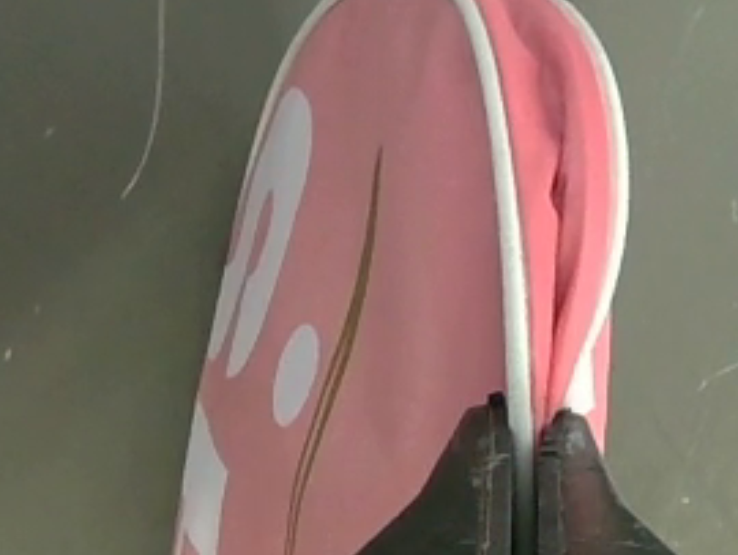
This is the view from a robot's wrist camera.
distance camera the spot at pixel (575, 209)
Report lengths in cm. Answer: 15.5 centimeters
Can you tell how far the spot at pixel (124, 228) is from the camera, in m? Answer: 0.327 meters
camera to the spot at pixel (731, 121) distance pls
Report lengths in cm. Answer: 44.1 centimeters
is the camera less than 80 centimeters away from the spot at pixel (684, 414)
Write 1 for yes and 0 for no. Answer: 1
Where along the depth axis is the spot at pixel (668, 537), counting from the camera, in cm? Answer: 46.6 centimeters
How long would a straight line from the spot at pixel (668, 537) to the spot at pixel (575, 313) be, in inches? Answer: 14.0 inches
